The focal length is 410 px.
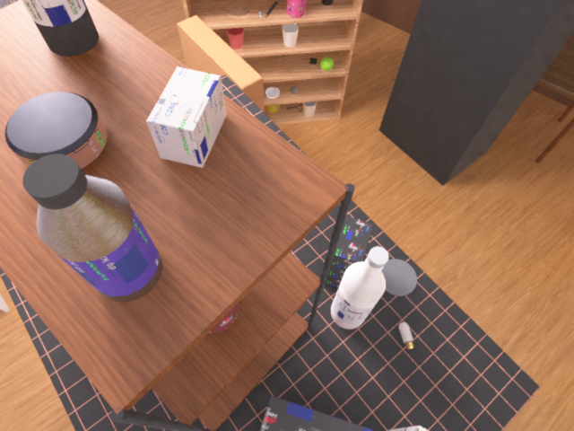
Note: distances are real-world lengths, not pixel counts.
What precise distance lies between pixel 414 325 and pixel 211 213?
649 mm

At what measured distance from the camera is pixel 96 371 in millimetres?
313

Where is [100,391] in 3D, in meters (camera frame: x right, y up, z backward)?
(-0.140, -0.132, -0.306)

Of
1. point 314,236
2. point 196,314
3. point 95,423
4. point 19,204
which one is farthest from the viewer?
point 314,236

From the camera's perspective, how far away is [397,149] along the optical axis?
2.27m

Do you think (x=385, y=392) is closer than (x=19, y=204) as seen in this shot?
No

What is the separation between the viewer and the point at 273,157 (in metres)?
0.42

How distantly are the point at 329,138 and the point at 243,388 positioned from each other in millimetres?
1722

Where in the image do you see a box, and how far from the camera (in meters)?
(349, 249), 0.786 meters

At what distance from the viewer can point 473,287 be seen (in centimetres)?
188.4

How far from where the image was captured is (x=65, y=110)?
0.40 metres

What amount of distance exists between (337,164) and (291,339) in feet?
4.90

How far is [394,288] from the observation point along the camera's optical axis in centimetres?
91.3

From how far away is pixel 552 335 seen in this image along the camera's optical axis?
1785 mm

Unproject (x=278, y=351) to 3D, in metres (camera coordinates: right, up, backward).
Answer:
(-0.017, -0.277, -0.830)

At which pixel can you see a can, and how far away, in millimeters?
(56, 128), 384 millimeters

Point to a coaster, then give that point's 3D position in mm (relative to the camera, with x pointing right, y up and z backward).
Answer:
[399, 277], at (256, -142, -926)

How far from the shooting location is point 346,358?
84.0 cm

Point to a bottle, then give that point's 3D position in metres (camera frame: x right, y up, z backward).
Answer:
(360, 290), at (0.125, -0.128, -0.695)

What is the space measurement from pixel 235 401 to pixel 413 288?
44.8cm
